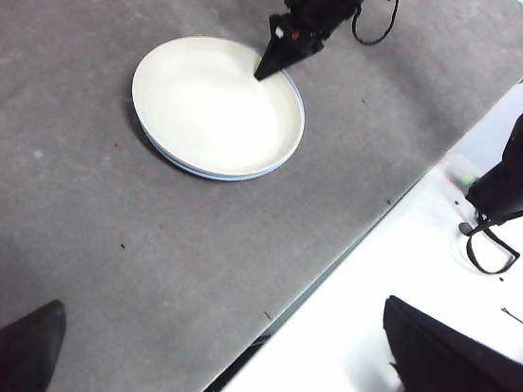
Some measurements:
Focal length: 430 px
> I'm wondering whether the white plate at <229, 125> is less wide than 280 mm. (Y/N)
Y.
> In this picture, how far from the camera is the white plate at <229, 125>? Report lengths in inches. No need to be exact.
20
